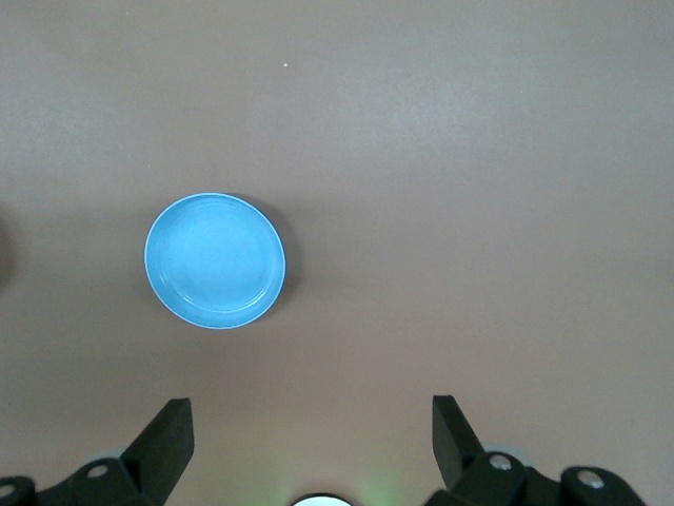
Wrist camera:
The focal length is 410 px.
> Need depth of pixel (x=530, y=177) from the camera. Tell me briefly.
55.6 cm, roughly.
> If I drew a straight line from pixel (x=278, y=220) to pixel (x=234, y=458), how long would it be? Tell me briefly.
Estimated: 39.7 cm.
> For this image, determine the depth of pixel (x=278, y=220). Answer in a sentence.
Its depth is about 57.8 cm.
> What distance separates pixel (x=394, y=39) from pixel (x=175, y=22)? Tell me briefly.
roughly 28.1 cm
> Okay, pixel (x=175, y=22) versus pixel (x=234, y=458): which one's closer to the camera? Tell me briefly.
Pixel (x=175, y=22), by the look of it.
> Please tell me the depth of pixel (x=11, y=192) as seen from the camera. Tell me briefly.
Close to 57.0 cm.
